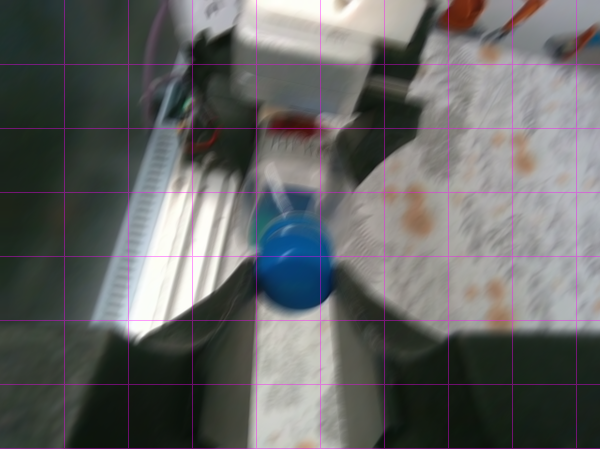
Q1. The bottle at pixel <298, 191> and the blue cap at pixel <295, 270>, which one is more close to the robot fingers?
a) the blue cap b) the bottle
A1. a) the blue cap

